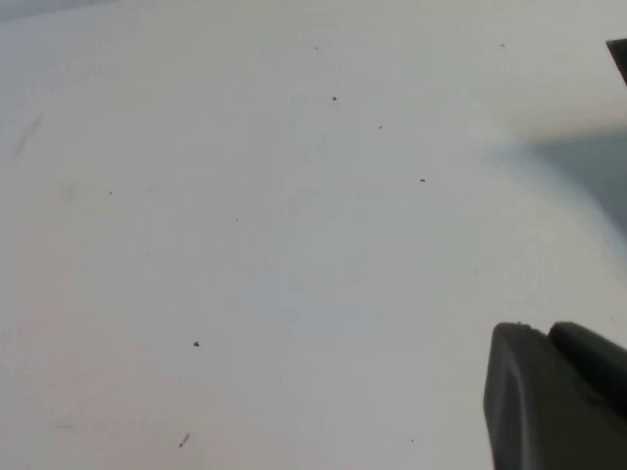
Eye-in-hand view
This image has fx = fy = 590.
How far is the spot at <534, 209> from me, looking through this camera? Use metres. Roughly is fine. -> roughly 0.32 metres
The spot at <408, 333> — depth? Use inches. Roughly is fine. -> roughly 11 inches
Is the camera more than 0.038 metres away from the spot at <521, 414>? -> yes
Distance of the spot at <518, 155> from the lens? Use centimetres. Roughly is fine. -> roughly 36 centimetres
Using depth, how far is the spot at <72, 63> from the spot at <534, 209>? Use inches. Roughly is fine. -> roughly 16 inches
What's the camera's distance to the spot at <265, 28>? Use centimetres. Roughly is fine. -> roughly 53 centimetres
